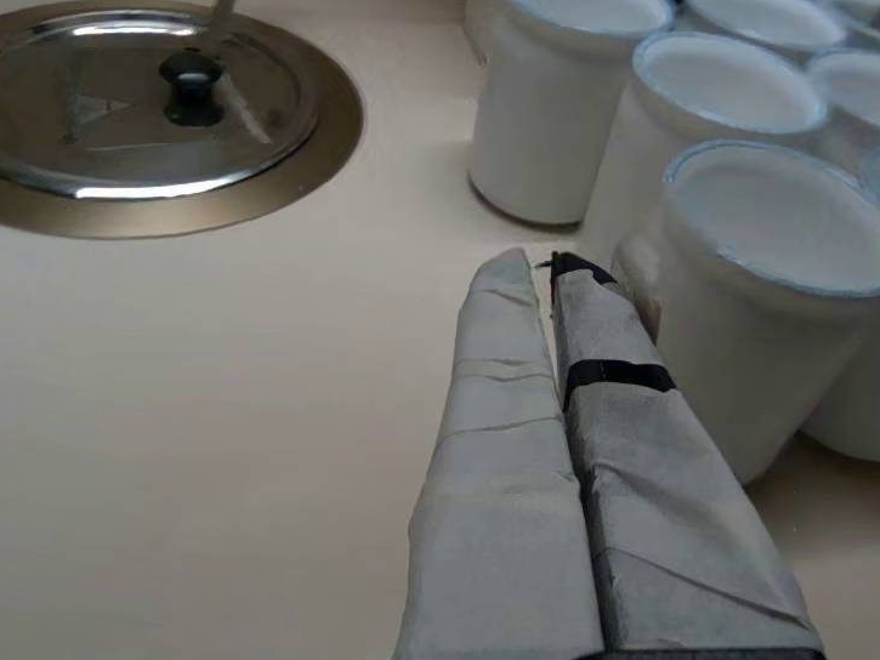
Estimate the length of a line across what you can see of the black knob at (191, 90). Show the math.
Real size ~ 5.0 cm
Opposite edges: (191, 51), (191, 125)
Apparent size = 125 - 51 = 74 px
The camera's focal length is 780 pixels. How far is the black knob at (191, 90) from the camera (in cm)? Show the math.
Depth = focal length * real size / apparent size = 780 * 5.0 / 74 = 52.7 cm
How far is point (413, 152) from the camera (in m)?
0.530
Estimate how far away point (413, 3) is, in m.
0.689
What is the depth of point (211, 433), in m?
0.345
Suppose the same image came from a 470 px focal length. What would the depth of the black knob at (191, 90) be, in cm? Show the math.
Depth = focal length * real size / apparent size = 470 * 5.0 / 74 = 31.8 cm
